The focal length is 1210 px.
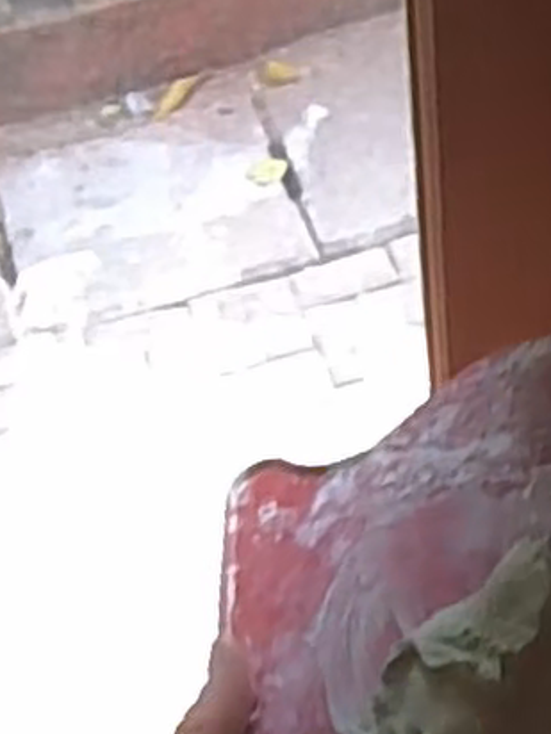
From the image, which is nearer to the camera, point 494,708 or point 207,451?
point 494,708

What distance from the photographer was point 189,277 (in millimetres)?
2591

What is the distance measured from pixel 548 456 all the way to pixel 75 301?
229.7cm

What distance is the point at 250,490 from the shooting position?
392 mm

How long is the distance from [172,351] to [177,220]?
39.3 centimetres

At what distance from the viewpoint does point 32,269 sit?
8.719 ft

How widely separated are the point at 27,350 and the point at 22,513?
0.379 meters

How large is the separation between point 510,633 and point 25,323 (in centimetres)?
234.6

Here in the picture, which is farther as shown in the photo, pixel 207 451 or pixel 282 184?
pixel 282 184

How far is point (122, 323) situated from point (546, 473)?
2241mm

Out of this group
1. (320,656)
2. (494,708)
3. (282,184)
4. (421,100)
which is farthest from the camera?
(282,184)

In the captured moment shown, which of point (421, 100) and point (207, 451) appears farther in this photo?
point (207, 451)

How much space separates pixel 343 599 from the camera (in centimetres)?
34.5

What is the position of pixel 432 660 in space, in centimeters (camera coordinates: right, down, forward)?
(3.9, 7.3, 29.7)

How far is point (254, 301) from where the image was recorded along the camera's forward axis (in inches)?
99.33

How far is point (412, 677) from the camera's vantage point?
0.984 ft

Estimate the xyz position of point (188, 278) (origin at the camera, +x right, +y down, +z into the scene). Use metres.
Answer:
(-0.175, -0.175, 2.587)

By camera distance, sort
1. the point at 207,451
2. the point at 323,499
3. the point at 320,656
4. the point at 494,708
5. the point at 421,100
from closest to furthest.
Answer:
the point at 494,708 → the point at 320,656 → the point at 323,499 → the point at 421,100 → the point at 207,451

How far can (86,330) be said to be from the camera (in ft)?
8.329

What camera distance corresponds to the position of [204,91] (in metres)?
2.901

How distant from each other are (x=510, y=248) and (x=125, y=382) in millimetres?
1997

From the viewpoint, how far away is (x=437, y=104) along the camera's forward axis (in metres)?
0.455

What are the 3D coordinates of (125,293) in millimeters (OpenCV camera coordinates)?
(-300, -144, 2579)
